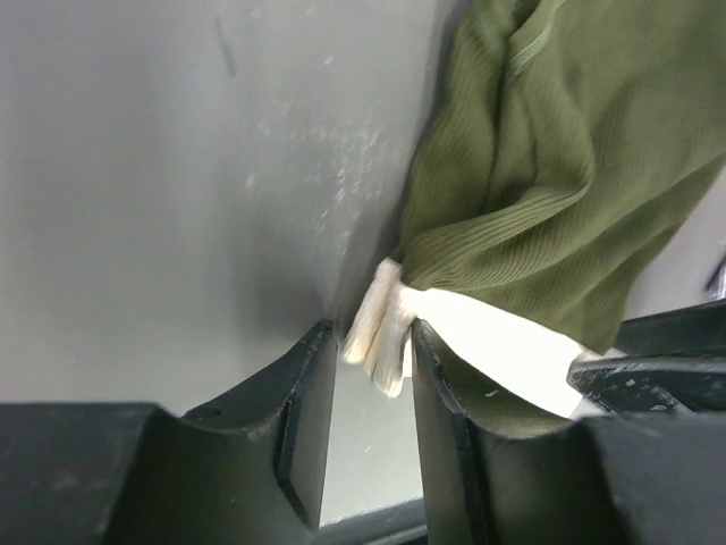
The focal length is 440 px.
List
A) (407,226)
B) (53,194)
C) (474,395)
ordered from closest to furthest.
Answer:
(474,395)
(53,194)
(407,226)

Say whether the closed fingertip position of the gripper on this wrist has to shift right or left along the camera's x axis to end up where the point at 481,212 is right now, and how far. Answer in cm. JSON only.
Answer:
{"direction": "right", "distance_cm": 3.8}

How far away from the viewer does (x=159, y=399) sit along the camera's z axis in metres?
0.133

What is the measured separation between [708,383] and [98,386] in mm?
196

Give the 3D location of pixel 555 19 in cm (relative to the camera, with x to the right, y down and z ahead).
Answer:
(5.7, -7.8, 13.5)

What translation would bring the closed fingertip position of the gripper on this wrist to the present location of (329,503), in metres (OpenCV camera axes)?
(-0.017, 0.072, 0.025)

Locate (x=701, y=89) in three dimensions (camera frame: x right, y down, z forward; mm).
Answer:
(138, -77, 182)

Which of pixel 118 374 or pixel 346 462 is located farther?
pixel 346 462

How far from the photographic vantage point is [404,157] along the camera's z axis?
0.477 ft

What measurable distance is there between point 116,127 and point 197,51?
2.8 cm

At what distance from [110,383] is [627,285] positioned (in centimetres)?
20.8

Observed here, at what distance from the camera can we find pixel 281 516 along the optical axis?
0.067 metres

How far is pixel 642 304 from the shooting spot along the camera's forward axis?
0.764ft

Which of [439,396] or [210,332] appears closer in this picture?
[439,396]

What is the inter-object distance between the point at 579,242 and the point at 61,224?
6.29 inches

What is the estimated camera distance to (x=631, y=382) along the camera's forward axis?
6.80 inches

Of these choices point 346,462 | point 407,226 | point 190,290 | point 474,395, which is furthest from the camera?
point 346,462

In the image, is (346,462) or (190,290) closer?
(190,290)

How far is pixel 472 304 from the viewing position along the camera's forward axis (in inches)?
6.40

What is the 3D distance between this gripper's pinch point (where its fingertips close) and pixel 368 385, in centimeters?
2.9

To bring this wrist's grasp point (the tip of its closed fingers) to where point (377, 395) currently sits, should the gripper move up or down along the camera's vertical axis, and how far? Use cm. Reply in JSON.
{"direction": "down", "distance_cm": 2.8}

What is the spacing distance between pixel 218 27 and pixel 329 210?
2.25 inches

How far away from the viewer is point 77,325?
4.60 inches

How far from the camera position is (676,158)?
0.174m

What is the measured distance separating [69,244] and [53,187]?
0.014 m

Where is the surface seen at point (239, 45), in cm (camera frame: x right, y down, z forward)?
(-3.4, -5.9, 11.5)

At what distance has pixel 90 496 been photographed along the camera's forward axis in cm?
3.0
